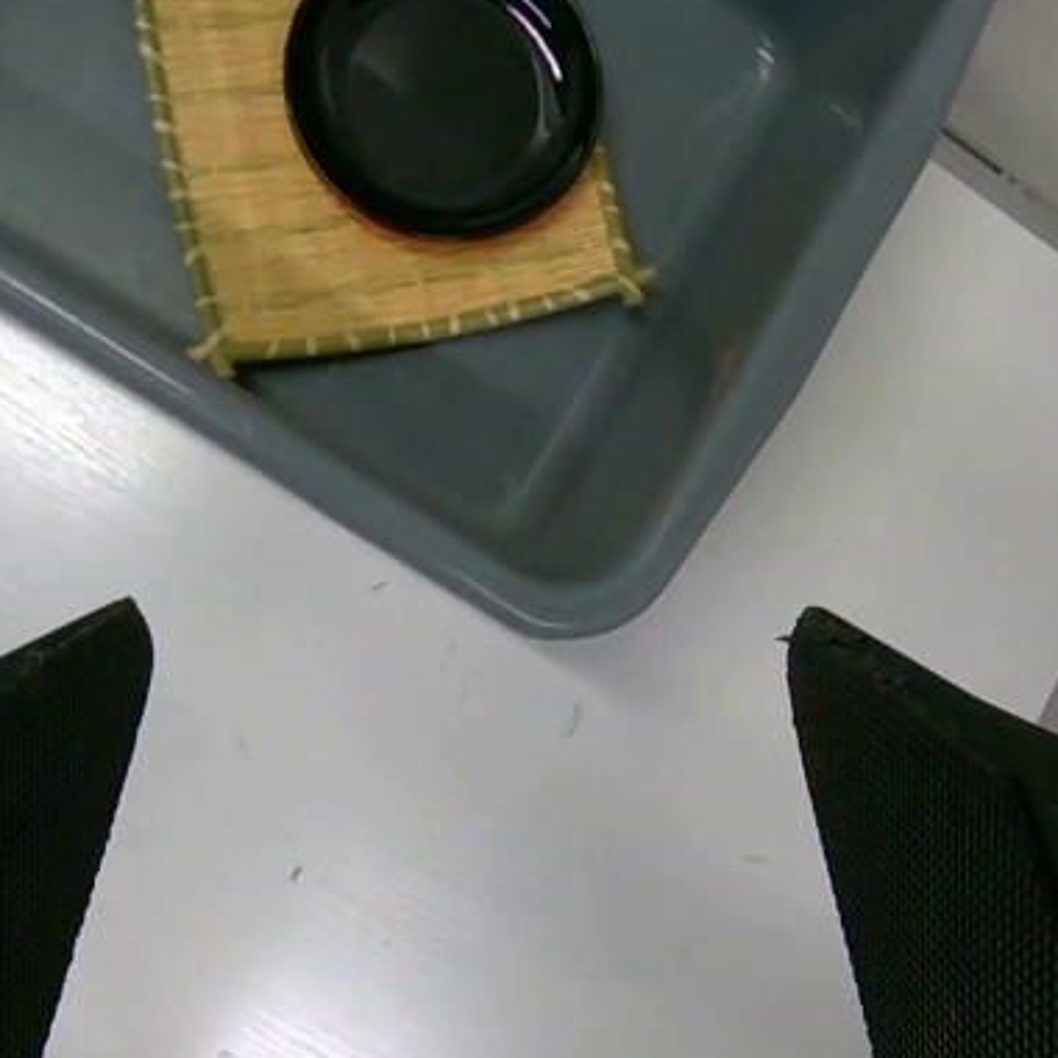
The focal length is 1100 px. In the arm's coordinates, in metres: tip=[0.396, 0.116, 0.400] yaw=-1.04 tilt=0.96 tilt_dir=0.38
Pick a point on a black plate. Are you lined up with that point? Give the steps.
Black plate: pixel (444, 73)
Where the gripper would land if lowered vertically: (335, 582)
Gap right in the picture ≈ 0.047 m
Gap up in the picture ≈ 0.246 m
Picture right, in the arm's axes = (cos(yaw), sin(yaw)) = (cos(-1.04), sin(-1.04)) = (0.506, -0.862)
Picture up, in the arm's axes = (-sin(yaw), cos(yaw)) = (0.862, 0.506)
Move = gap right × picture right + gap up × picture up = 0.047 × (0.506, -0.862) + 0.246 × (0.862, 0.506) = (0.236, 0.084) m
Goal = tip + move = (0.396, 0.116) + (0.236, 0.084) = (0.632, 0.200) m
Length of the move = √(0.236² + 0.084²) = 0.251 m
Lined up (within 0.02 m)? 0.251 ≥ 0.02, so no
